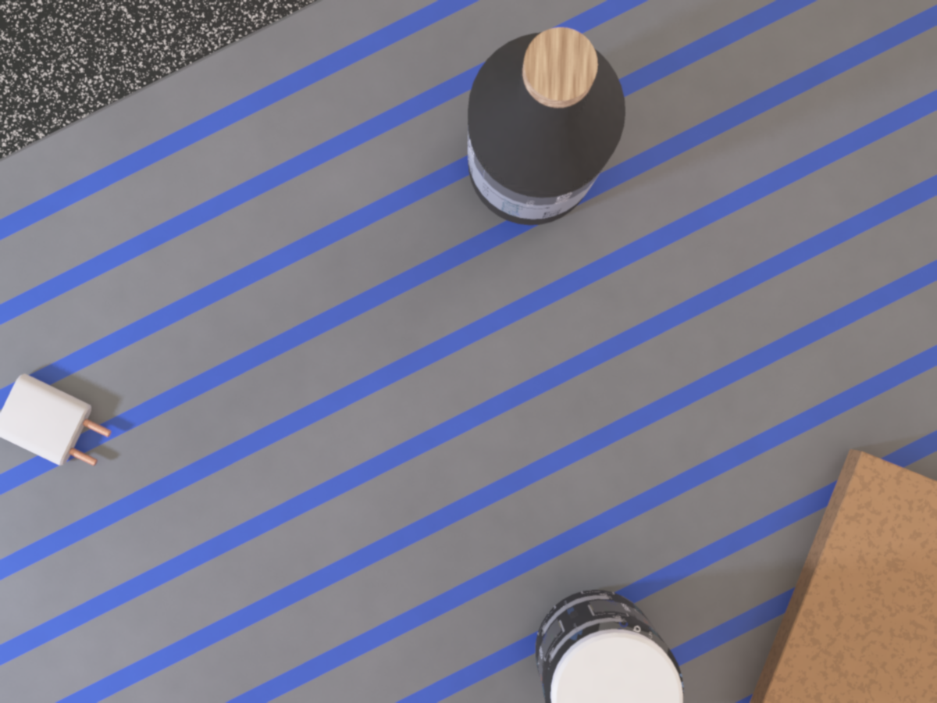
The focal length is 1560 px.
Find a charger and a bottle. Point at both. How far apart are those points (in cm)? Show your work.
Charger: at (46, 420), depth ≈ 92.3 cm
Bottle: at (542, 125), depth ≈ 70.1 cm
Offset across the image ≈ 31.6 cm
Depth offset = 92.3 − 70.1 = 22.2 cm
Total distance = √(offset across the image² + depth offset²) = √(31.6² + 22.2²) = 38.6 cm
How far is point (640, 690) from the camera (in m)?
0.792
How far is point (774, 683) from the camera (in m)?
0.905
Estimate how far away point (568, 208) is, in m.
0.886
